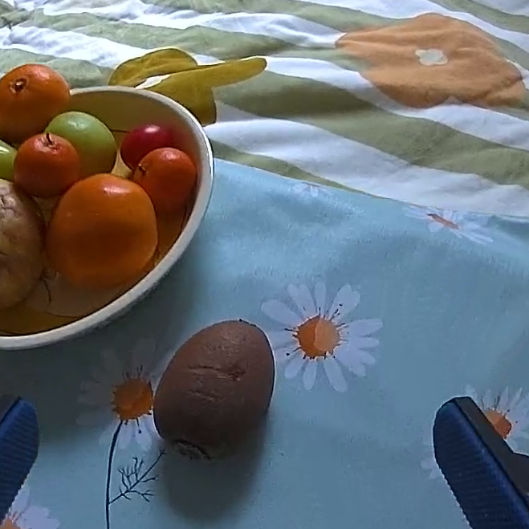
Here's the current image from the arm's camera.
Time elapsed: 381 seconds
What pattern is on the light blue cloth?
White daisies with orange centers
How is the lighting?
Soft and slightly dim
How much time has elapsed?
381 seconds have elapsed.
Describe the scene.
A bowl of mixed fruits and vegetables sits at the left, with a brown, egg-shaped fruit on the cloth in front of it. Patterned fabrics cover the surface, and two dark blue gripper fingers show at the lower edges.
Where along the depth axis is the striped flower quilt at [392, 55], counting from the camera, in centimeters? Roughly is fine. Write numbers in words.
Sixty-five centimetres
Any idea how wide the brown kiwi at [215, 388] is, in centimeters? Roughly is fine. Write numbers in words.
Five centimetres
